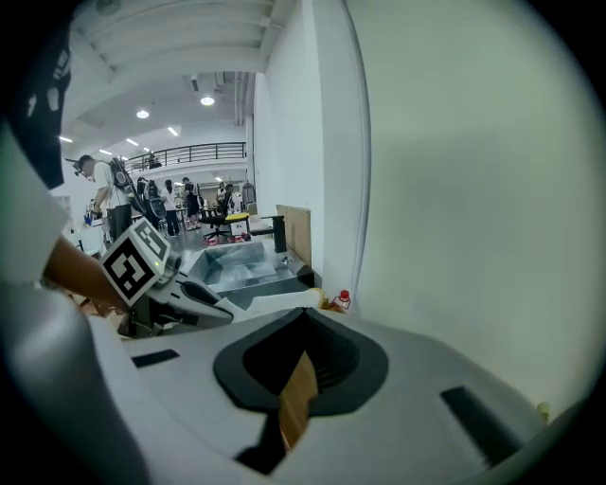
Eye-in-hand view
does the camera sit more than 200mm from the point at (404, 251)
Reply YES or NO.
YES
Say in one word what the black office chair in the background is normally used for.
Sitting
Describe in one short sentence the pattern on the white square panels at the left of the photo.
They have blocky black-and-white marker patterns.
I want to know how far the spot @ (302, 365) is from the camera. Answer in mm. A rough figure will do.
286mm
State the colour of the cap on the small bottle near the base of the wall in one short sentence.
The bottle cap is red.
Please estimate how far the spot @ (302, 365) lies from the point at (339, 129). Answer in mm. A rough figure will do.
687mm
Between the point at (413, 165) and the point at (339, 129), what's closest to the camera?
The point at (413, 165)
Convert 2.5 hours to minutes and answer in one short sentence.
2.5 hours is 150 minutes.
